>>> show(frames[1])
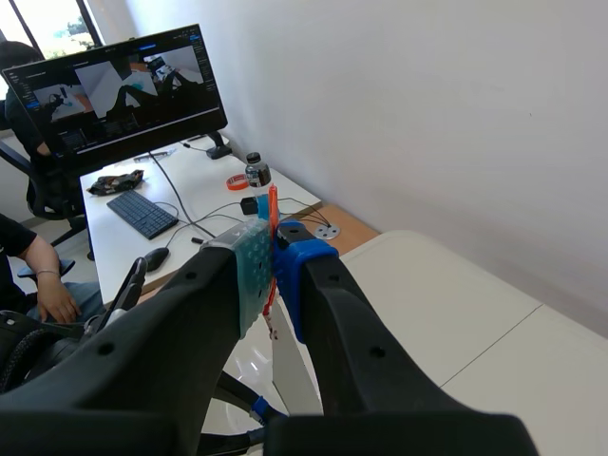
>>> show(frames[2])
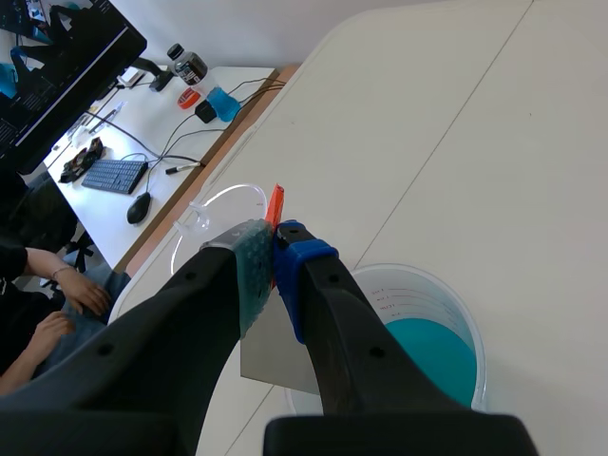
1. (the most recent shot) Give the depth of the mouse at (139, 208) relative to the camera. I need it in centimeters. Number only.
100.5
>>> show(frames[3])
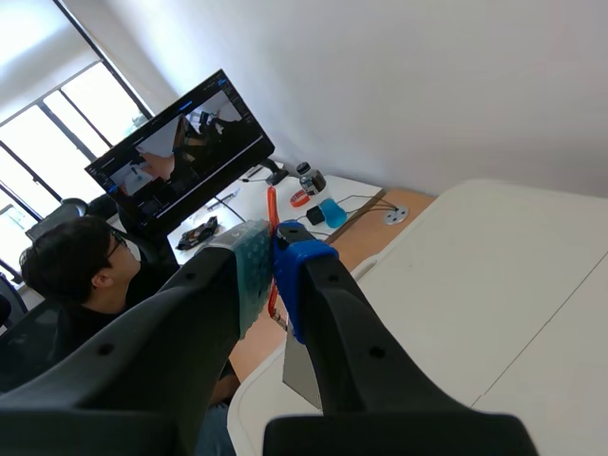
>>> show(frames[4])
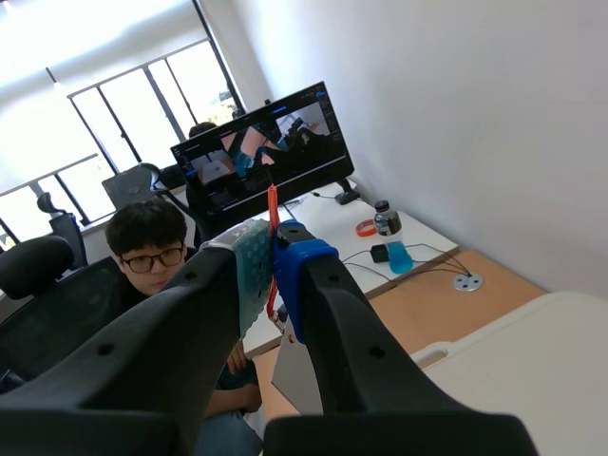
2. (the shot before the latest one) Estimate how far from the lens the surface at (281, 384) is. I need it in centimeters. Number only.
51.2
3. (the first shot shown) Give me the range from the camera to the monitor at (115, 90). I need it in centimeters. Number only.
125.6
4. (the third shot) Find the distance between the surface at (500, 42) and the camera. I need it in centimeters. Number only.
58.8
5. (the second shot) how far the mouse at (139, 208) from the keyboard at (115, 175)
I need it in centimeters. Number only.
32.5
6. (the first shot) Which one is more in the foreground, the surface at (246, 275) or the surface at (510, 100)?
surface at (246, 275)
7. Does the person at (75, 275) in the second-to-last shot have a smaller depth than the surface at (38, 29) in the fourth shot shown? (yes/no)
Yes.
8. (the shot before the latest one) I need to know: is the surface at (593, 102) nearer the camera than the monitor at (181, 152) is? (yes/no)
Yes.
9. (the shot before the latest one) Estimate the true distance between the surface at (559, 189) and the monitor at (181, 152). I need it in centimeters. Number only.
121.8
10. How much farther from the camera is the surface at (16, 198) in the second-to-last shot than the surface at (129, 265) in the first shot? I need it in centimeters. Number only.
185.3
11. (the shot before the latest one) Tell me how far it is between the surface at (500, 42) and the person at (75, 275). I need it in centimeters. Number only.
104.2
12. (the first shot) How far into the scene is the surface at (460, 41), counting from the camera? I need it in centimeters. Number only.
61.1
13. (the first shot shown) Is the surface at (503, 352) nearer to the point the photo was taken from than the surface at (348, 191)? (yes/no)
Yes.
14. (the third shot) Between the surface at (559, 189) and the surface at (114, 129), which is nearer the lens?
surface at (559, 189)
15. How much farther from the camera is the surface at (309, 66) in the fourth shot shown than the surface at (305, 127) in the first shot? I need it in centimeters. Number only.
61.8
